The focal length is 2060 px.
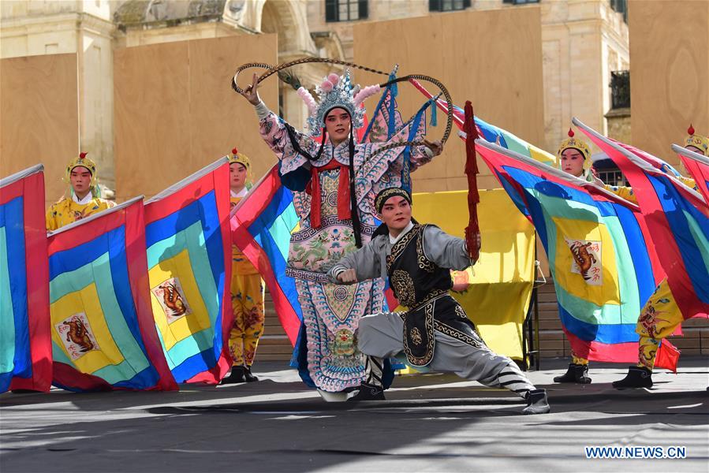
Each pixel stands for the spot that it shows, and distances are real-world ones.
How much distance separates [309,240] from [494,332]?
351cm

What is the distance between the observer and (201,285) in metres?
14.8

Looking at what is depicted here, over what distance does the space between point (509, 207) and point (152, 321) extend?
403 centimetres

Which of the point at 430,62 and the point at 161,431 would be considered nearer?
the point at 161,431

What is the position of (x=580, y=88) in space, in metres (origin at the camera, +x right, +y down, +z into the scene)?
(6.40, -4.18, 58.20)

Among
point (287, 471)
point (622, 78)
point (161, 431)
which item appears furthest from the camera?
point (622, 78)

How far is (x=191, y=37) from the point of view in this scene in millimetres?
43571

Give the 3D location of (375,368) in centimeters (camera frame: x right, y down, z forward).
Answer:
(12, 79, 1235)

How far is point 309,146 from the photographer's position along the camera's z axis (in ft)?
43.4

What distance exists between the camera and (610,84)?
56380 millimetres

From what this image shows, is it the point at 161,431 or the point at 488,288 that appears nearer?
the point at 161,431

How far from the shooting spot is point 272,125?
13153 mm

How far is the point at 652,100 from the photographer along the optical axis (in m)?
20.8

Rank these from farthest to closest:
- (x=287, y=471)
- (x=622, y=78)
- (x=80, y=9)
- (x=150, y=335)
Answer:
1. (x=622, y=78)
2. (x=80, y=9)
3. (x=150, y=335)
4. (x=287, y=471)

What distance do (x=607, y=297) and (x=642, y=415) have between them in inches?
174

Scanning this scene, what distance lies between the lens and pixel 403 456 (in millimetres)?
8041

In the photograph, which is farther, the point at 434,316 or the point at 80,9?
the point at 80,9

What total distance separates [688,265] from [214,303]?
12.2 feet

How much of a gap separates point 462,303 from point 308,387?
227 centimetres

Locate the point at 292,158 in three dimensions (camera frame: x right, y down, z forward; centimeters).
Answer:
(-40, -50, 1323)

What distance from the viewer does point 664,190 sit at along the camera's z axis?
12.9m

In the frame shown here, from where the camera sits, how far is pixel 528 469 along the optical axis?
737cm

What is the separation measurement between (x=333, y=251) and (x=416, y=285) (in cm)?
171
